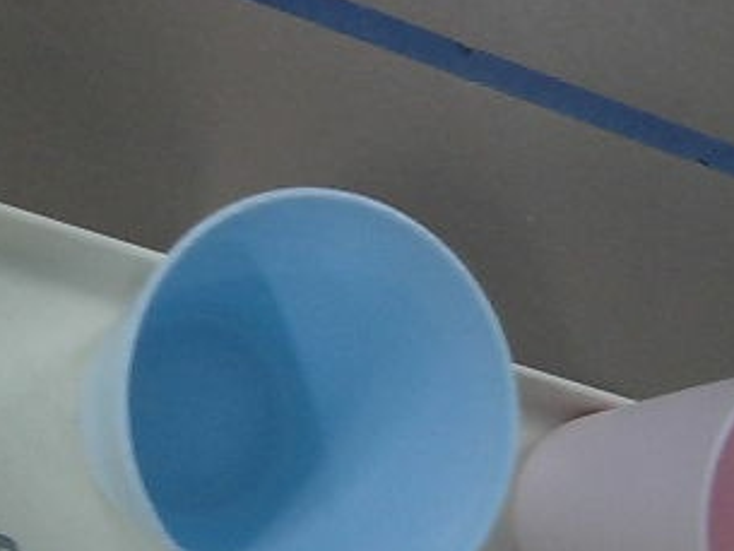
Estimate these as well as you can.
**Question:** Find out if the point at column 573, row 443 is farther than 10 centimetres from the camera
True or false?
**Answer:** True

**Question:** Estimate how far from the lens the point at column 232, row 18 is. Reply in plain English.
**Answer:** The range from the camera to the point at column 232, row 18 is 29.4 centimetres.

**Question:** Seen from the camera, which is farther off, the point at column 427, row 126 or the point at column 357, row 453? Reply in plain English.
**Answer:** Between the point at column 427, row 126 and the point at column 357, row 453, the more distant from the lens is the point at column 427, row 126.

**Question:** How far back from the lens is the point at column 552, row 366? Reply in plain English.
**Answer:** The distance between the lens and the point at column 552, row 366 is 32.1 centimetres.

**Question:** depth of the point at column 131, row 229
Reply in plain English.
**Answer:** Along the camera's viewing axis, the point at column 131, row 229 is 27.2 centimetres out.

